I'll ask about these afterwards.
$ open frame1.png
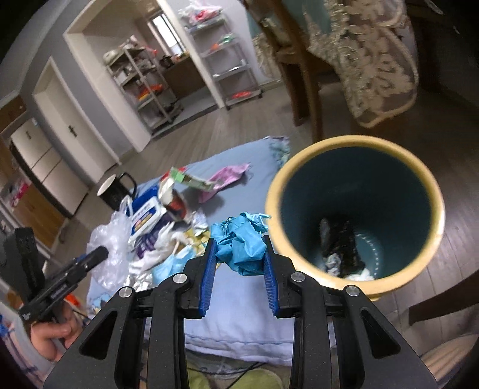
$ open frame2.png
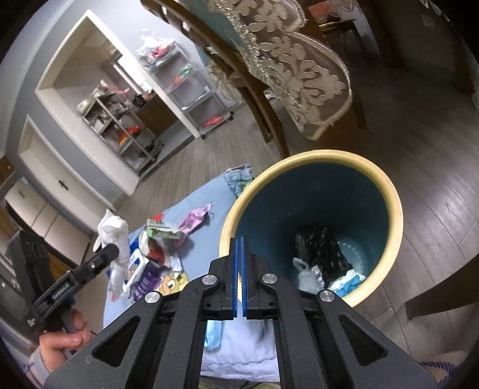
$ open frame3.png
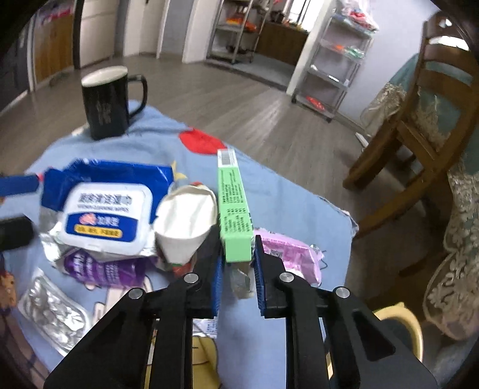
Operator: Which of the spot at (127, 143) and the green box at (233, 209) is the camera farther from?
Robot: spot at (127, 143)
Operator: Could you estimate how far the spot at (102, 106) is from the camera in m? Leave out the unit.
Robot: 0.191
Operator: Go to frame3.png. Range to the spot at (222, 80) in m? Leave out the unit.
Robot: 1.214
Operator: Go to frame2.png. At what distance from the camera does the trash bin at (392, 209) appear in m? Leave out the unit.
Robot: 0.156
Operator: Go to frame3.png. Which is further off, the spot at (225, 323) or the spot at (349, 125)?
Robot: spot at (349, 125)
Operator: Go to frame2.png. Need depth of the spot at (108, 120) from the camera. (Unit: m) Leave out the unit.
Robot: 1.765
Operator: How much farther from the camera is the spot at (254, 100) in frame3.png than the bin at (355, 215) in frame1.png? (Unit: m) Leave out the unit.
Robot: 0.705
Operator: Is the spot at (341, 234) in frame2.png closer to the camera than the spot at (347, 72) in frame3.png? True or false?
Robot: True.
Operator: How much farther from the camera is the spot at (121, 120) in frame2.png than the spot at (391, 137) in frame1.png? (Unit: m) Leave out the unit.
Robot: 2.121
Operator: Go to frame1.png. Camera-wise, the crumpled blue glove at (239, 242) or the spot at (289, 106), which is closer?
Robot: crumpled blue glove at (239, 242)
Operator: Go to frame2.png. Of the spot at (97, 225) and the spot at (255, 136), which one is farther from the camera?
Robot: spot at (97, 225)
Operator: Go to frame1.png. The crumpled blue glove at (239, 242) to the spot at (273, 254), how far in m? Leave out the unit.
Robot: 0.023
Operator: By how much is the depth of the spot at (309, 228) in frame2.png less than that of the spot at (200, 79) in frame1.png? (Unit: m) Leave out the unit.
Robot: 2.485
